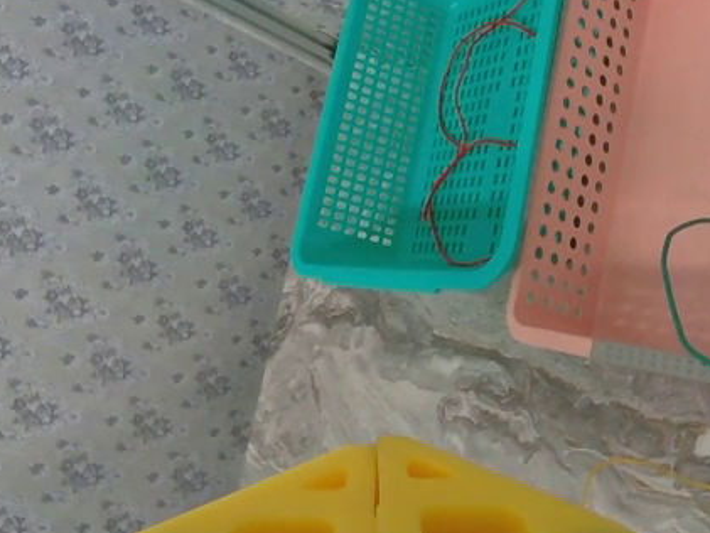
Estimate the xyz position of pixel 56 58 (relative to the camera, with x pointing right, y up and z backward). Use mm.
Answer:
(-331, 231, -719)

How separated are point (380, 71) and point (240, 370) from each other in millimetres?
426

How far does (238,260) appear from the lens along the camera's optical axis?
85.2cm

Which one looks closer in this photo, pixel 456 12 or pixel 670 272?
pixel 670 272

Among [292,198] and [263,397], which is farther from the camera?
[292,198]

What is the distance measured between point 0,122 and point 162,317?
278mm

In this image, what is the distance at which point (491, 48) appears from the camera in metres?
0.607

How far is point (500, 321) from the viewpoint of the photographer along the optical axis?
52.8 centimetres

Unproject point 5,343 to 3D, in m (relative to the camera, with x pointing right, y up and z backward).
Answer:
(-0.363, -0.079, -0.695)

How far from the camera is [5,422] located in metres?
0.696

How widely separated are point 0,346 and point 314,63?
529 millimetres

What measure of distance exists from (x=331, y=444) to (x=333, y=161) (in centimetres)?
27.7

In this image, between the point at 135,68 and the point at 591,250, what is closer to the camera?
the point at 591,250

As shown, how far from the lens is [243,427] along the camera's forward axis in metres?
0.860

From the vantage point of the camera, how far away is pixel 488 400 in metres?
0.519

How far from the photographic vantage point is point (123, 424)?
30.24 inches

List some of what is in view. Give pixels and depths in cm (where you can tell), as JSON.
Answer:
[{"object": "teal basket", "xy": [366, 122], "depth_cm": 63.0}, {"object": "red cable", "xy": [442, 112]}]

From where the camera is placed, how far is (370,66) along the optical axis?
630 mm
